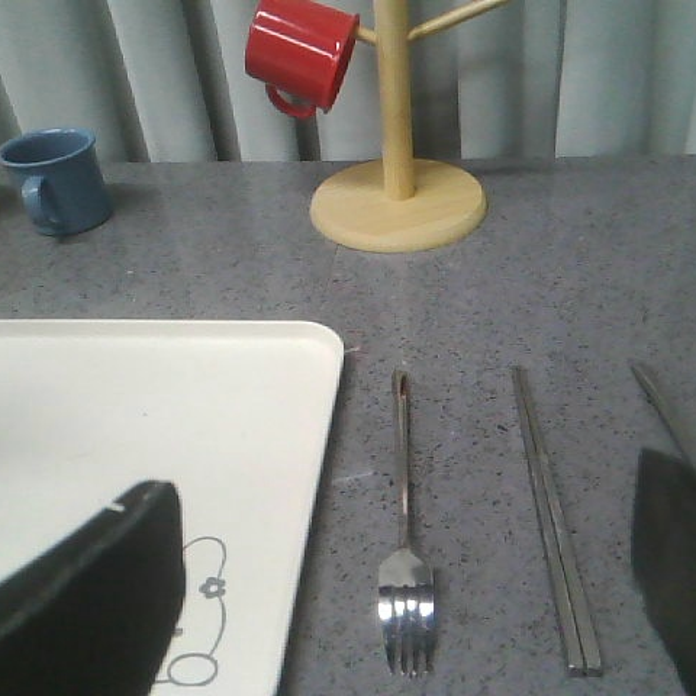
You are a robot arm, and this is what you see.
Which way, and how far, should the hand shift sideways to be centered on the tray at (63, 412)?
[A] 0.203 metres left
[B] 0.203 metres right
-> [A]
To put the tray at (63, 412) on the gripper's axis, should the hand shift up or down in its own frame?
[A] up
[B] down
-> [B]
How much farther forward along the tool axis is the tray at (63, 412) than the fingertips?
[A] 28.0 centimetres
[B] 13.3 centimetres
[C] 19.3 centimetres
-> [A]
